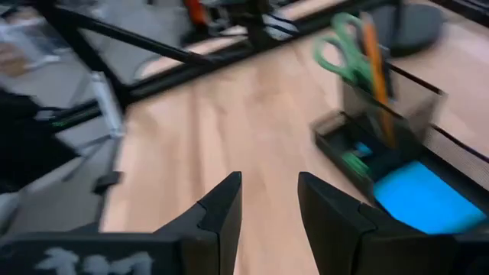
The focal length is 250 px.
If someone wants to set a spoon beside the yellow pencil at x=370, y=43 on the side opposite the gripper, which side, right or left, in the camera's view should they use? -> right
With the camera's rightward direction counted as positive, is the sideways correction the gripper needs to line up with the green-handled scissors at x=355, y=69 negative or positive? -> positive
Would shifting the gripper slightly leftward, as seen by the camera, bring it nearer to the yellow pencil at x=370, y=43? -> no
